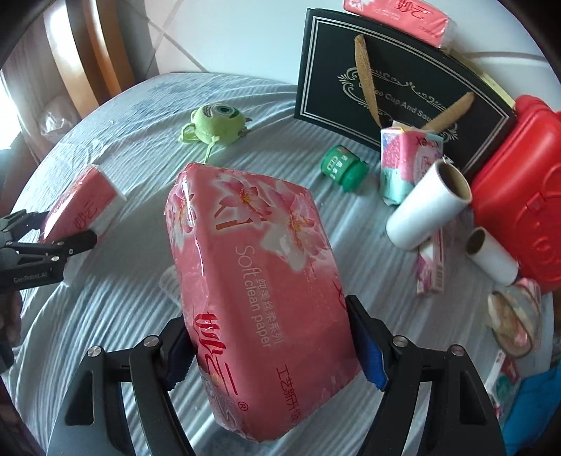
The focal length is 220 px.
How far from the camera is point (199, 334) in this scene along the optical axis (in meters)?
0.074

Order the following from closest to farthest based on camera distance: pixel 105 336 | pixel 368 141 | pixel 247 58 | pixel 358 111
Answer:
pixel 105 336 < pixel 358 111 < pixel 368 141 < pixel 247 58

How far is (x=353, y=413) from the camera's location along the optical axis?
0.139m

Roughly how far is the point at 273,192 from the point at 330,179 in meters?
0.155

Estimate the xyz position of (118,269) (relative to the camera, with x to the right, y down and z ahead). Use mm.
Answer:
(-171, 32, 186)

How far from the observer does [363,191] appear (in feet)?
0.778

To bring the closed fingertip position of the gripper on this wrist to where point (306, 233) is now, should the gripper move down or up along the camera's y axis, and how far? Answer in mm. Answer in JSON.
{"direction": "up", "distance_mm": 40}

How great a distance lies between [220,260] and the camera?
79mm

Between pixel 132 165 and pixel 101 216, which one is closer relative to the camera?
pixel 101 216

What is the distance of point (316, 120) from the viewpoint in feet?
0.924

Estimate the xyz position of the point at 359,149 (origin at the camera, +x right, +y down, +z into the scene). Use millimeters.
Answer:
(117, -127, 271)

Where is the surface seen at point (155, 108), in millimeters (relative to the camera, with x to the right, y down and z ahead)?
(-237, -258, 317)

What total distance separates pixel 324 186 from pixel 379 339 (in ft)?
0.637

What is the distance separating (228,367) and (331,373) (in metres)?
0.047

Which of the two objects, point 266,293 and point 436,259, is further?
point 436,259

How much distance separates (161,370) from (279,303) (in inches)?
2.12

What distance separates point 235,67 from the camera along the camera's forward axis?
368mm

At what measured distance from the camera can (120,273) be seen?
0.185 metres

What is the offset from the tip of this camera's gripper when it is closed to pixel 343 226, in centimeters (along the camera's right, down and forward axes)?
(6.8, -5.0, 8.8)

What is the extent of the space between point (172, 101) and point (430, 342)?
0.549m

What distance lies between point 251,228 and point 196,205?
2.5 cm

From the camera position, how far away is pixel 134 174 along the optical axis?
0.790 ft

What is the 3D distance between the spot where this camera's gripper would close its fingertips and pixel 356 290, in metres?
0.095

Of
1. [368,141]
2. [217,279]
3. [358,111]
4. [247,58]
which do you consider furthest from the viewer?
[247,58]

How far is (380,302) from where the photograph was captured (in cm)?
18.4

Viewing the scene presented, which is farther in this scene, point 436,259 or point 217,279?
point 436,259

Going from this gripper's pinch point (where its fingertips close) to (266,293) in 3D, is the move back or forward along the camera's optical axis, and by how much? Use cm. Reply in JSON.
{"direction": "back", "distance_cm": 4.7}
